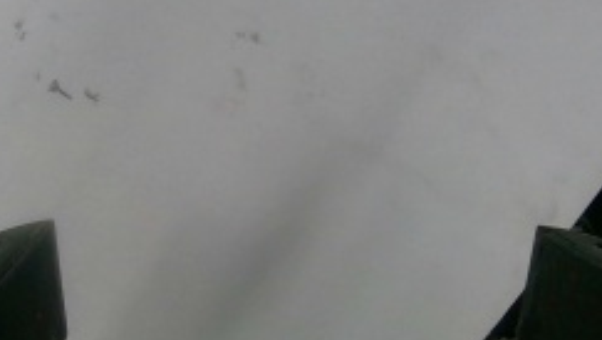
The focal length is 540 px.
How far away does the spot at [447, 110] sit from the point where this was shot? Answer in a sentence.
I'd say 212 millimetres.

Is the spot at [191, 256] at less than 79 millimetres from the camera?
no

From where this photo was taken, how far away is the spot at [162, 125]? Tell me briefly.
Roughly 185 millimetres.

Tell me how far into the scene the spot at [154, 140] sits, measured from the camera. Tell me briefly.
185 millimetres from the camera.

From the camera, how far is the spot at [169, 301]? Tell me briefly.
193 millimetres or so.

